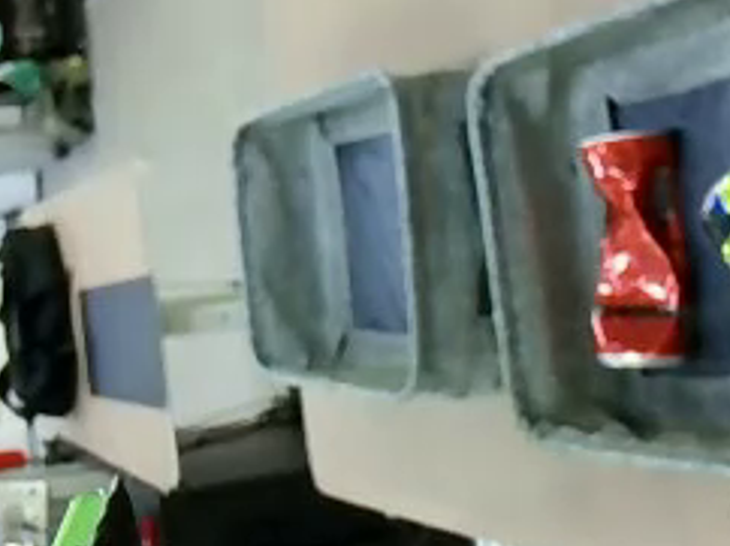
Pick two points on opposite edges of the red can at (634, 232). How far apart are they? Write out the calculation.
Actual size ≈ 12.6 cm
Edges: (628, 132), (644, 370)
Size in pixels = √((644 - 628)² + (370 - 132)²) = 239 px
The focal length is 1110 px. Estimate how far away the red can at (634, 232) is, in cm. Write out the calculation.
Depth = focal length · actual size / size in pixels = 1110 · 12.6 / 239 = 58.5 cm
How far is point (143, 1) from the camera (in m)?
4.337
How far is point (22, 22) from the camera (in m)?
5.395
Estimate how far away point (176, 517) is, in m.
1.870
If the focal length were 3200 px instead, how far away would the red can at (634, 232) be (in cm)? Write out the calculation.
Depth = focal length · actual size / size in pixels = 3200 · 12.6 / 239 = 168.7 cm
